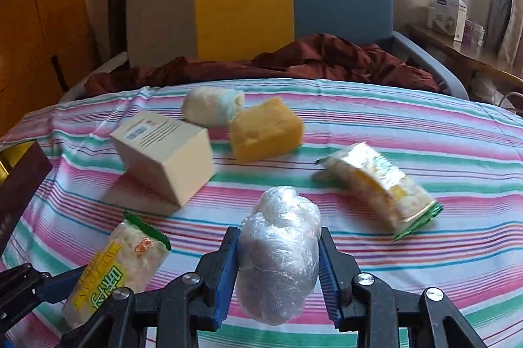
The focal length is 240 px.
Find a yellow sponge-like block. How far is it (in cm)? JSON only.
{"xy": [263, 131], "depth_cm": 22.1}
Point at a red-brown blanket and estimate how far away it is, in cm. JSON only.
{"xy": [319, 55], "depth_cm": 47.6}
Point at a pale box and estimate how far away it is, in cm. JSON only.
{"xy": [168, 154], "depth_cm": 16.6}
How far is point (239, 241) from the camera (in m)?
0.104
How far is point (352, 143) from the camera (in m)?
0.248
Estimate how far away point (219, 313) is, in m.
0.072
